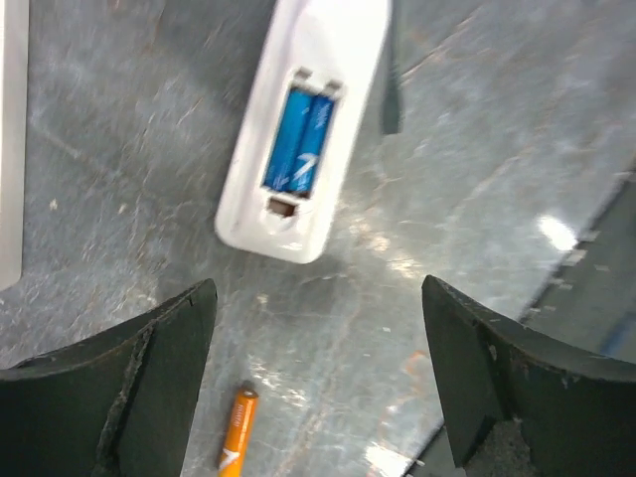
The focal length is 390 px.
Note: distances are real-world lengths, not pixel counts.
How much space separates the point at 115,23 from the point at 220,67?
0.145 ft

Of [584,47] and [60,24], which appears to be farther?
[584,47]

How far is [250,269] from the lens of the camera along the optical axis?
0.182 meters

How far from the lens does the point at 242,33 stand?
0.566 feet

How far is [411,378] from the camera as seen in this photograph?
8.19 inches

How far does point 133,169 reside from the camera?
166 millimetres

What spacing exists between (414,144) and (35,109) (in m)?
0.168

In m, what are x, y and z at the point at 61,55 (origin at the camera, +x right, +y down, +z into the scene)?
(-0.106, -0.075, 0.156)

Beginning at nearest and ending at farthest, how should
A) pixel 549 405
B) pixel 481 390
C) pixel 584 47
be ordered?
1. pixel 549 405
2. pixel 481 390
3. pixel 584 47

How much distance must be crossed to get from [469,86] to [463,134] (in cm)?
2.5

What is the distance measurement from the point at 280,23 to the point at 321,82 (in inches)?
1.12

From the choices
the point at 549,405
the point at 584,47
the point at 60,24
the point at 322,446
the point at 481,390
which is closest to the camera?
the point at 549,405

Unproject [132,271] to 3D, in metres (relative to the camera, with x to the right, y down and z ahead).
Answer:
(-0.084, 0.014, 0.169)

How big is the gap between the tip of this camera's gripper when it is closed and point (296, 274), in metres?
0.040

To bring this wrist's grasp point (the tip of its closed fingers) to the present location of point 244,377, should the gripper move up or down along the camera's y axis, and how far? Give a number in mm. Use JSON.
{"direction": "down", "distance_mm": 46}

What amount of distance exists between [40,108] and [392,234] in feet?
0.535

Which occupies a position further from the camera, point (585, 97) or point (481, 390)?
point (585, 97)

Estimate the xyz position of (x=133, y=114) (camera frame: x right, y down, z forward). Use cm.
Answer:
(-8.1, -5.3, 16.4)

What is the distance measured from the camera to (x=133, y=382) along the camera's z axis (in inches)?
3.37

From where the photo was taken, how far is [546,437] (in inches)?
2.69

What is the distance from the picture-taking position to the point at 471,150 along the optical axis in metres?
0.206

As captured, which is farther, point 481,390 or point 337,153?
point 337,153

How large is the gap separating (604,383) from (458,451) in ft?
0.231

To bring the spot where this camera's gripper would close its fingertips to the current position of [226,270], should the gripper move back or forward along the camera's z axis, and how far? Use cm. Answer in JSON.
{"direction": "forward", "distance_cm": 3.0}

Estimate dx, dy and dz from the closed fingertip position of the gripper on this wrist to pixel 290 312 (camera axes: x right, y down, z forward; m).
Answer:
(-0.014, 0.016, 0.039)

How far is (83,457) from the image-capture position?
69 millimetres

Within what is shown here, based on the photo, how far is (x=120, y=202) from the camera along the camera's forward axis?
16.6 centimetres
